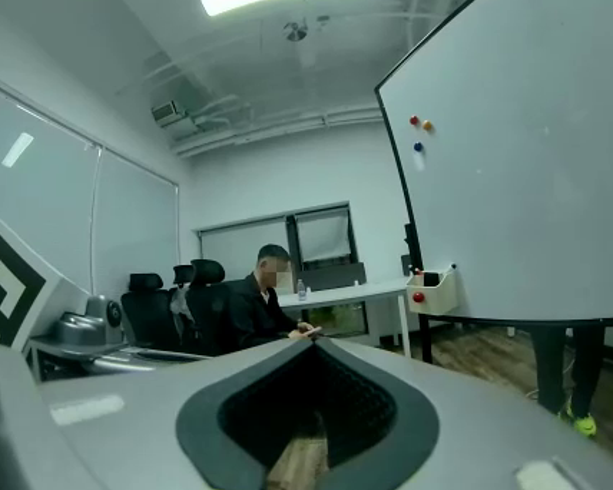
Question: Depth estimate for the spot at pixel x=344, y=272, please.
A: 10.5m
B: 5.1m
C: 2.5m
Answer: C

Question: Is the spot at pixel x=473, y=154 more in the foreground than the spot at pixel x=248, y=58?
A: No
B: Yes
Answer: B

Question: What's farther from the viewpoint: the spot at pixel x=125, y=149 or the spot at pixel x=218, y=199?
A: the spot at pixel x=218, y=199
B: the spot at pixel x=125, y=149
Answer: A

